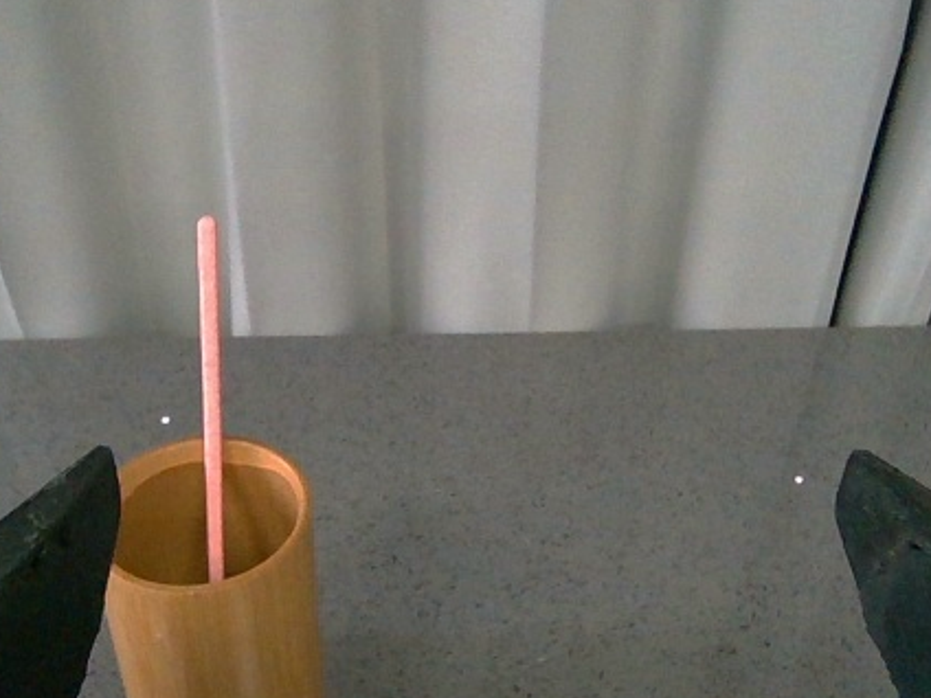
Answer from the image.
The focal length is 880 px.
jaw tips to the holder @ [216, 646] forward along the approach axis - 118 millimeters.
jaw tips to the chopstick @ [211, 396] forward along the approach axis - 191 millimeters.
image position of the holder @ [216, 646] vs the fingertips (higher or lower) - Lower.
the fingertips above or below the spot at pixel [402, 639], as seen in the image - Above.
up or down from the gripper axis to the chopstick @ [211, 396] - Down.
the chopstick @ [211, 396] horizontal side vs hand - Left.
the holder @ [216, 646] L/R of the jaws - Left.
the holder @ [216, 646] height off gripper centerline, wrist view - 188 millimeters down.
